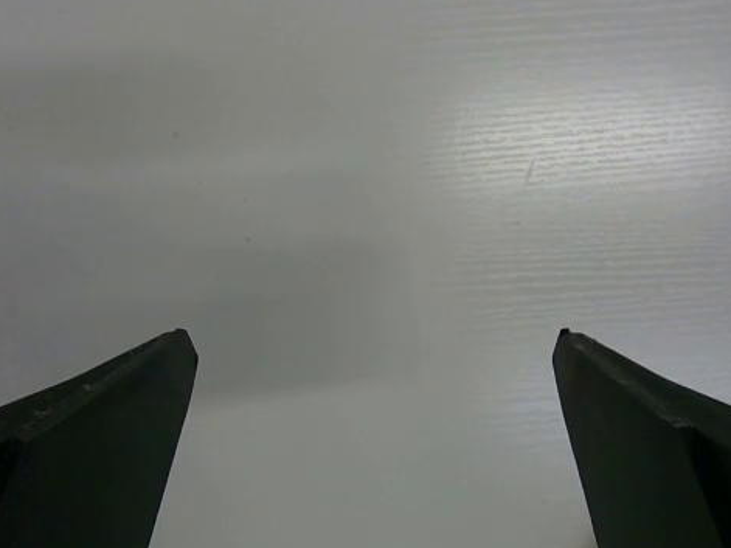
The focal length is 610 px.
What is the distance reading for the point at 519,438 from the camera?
0.29 m

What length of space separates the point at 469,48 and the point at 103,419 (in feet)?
0.67

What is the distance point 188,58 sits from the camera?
0.811ft

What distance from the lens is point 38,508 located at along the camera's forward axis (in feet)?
0.29

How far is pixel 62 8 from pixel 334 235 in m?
0.14

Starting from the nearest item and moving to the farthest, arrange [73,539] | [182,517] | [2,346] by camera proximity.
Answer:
[73,539], [2,346], [182,517]

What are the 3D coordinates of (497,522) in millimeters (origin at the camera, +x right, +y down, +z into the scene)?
(66, 124, 300)

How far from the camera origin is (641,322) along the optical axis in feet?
0.91

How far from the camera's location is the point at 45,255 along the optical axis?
263 mm

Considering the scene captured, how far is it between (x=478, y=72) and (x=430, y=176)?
0.156ft

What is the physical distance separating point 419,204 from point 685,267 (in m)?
0.13

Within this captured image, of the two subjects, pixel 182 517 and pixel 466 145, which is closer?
pixel 466 145

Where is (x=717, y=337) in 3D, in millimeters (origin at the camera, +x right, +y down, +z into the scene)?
(169, 31, 281)

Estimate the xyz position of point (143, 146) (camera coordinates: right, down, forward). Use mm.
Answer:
(-91, -52, 254)

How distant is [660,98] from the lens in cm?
25.6

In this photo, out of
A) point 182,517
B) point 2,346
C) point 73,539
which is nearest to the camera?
point 73,539

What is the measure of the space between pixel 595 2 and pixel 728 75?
0.07 m

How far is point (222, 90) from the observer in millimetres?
250

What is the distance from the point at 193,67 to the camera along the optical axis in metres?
0.25

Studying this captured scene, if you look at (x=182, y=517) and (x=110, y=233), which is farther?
(x=182, y=517)

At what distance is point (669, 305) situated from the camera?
27.7cm

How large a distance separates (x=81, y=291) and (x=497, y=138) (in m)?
0.19

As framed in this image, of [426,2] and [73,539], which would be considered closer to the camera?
[73,539]
